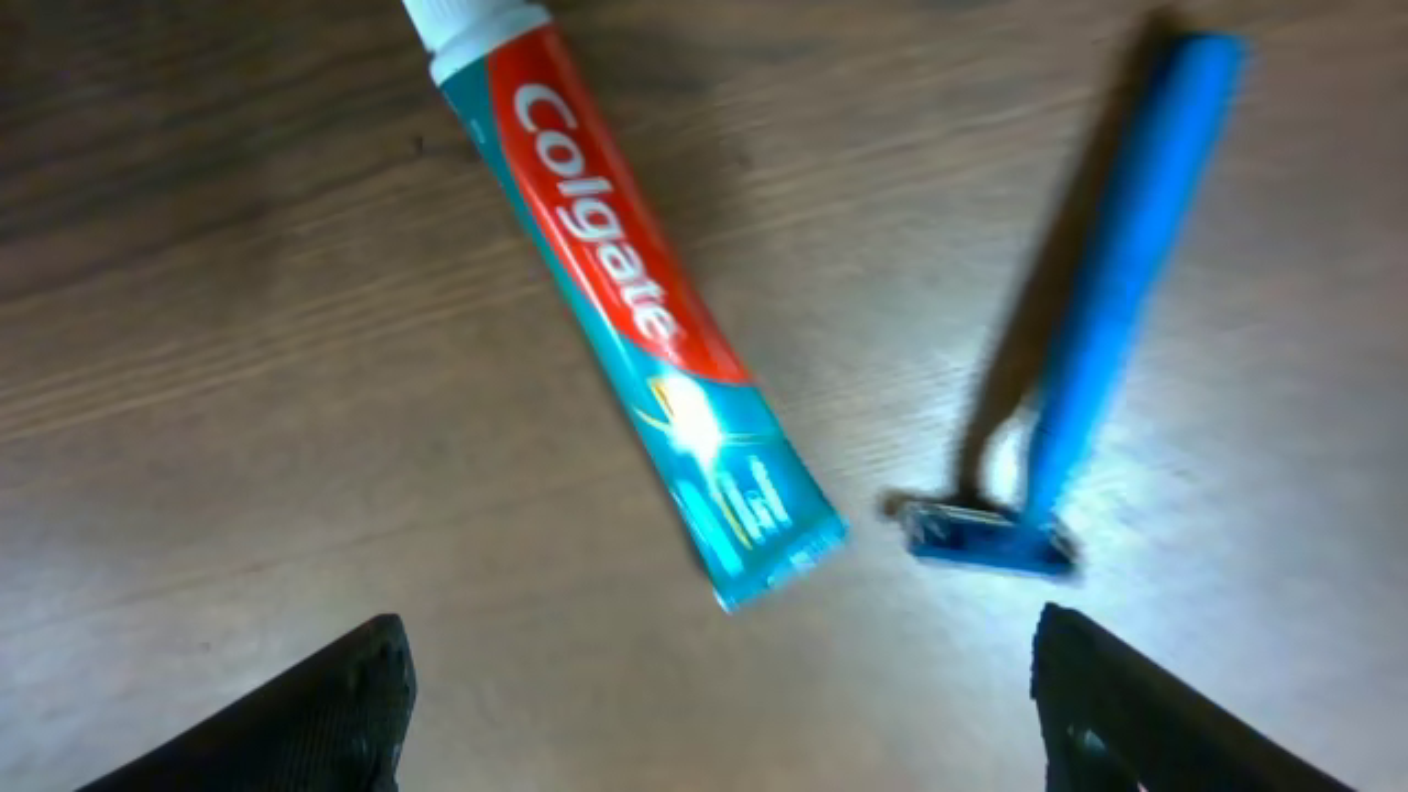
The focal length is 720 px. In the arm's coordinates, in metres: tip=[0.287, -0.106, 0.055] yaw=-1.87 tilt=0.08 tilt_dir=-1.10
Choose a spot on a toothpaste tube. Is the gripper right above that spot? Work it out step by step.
Toothpaste tube: at (628, 298)
Going straight down, the gripper lands at: (683, 470)
Offset right in the picture ≈ -0.010 m
Offset up in the picture ≈ 0.037 m
Picture right, in the arm's axes = (cos(yaw), sin(yaw)) = (cos(-1.87), sin(-1.87)) = (-0.295, -0.956)
Picture up, in the arm's axes = (-sin(yaw), cos(yaw)) = (0.956, -0.295)
Move = offset right × picture right + offset up × picture up = -0.010 × (-0.295, -0.956) + 0.037 × (0.956, -0.295) = (0.038, -0.001) m
New position = tip + move = (0.287, -0.106) + (0.038, -0.001) = (0.325, -0.107) m
Distance to move = √(0.038² + (-0.001)²) = 0.038 m
Lined up (within 0.02 m)? 0.038 ≥ 0.02, so no
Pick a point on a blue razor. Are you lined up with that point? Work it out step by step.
Blue razor: at (1092, 309)
Going straight down, the gripper lands at: (683, 470)
Offset right in the picture ≈ 0.080 m
Offset up in the picture ≈ 0.033 m
Picture right, in the arm's axes = (cos(yaw), sin(yaw)) = (cos(-1.87), sin(-1.87)) = (-0.295, -0.956)
Picture up, in the arm's axes = (-sin(yaw), cos(yaw)) = (0.956, -0.295)
Move = offset right × picture right + offset up × picture up = 0.080 × (-0.295, -0.956) + 0.033 × (0.956, -0.295) = (0.008, -0.086) m
New position = tip + move = (0.287, -0.106) + (0.008, -0.086) = (0.295, -0.192) m
Distance to move = √(0.008² + (-0.086)²) = 0.086 m
Lined up (within 0.02 m)? 0.086 ≥ 0.02, so no
